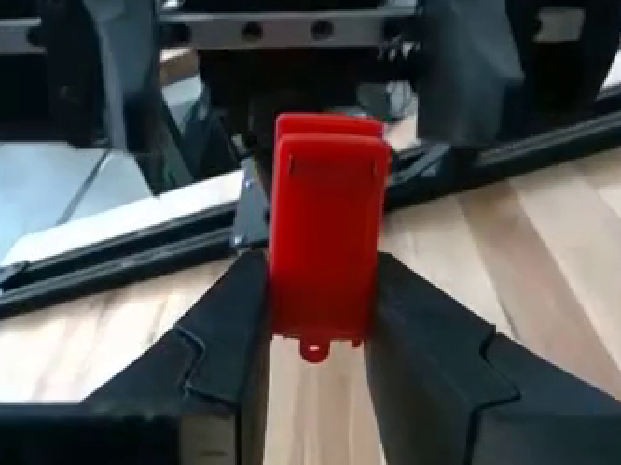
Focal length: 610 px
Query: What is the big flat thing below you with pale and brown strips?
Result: a wooden tabletop
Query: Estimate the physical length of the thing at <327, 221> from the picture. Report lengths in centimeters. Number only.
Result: 4.0
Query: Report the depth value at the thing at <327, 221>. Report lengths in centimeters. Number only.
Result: 9.0
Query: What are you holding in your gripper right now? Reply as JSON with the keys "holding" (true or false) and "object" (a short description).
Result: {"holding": true, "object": "red plastic item with a small loop at one end"}
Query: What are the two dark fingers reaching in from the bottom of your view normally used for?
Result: gripping and holding things
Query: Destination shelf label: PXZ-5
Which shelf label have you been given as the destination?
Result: PXZ-5
